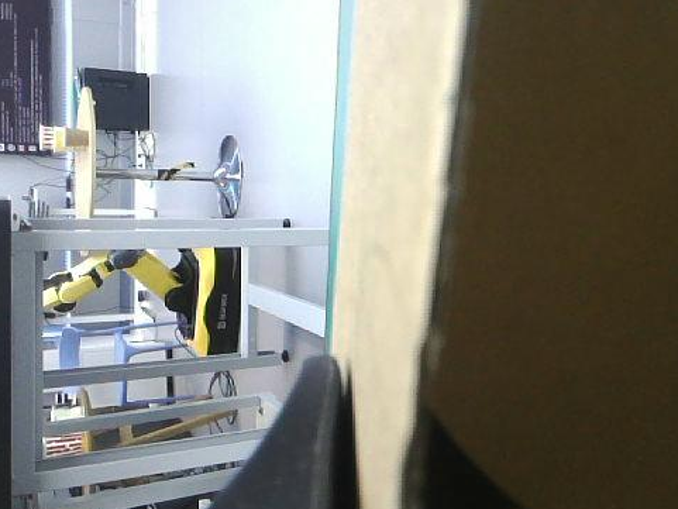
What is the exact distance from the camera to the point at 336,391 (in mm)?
104

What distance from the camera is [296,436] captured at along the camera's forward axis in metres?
0.090

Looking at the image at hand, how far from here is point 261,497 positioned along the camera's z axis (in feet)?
0.254

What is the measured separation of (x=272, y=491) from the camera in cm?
7.9
